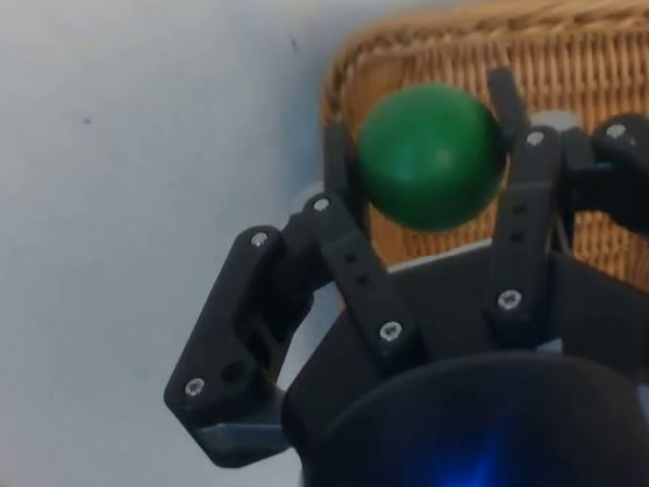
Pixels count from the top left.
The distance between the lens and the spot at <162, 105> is 41.1 cm.
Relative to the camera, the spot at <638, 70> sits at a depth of 38.7 cm.
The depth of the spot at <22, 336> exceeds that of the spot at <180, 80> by 10.7 cm.
